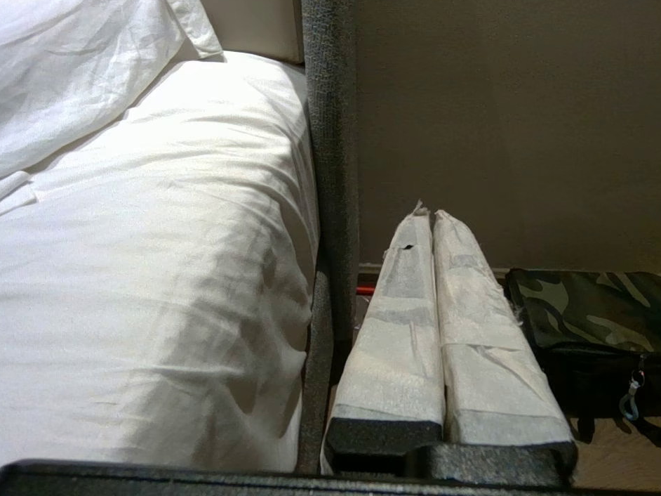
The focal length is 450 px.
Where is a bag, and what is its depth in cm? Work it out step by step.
Location: (615, 340)
Edge pixels: (601, 417), (605, 272)
Span in pixels = √((605 − 601)² + (417 − 272)²) = 145 px
Actual span ≈ 26.4 cm
Distance from the camera = focal length × actual span / span in pixels = 450 × 26.4 / 145 = 81.9 cm
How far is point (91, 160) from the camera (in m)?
0.356
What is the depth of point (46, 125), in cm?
36.0
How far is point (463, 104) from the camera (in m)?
0.791
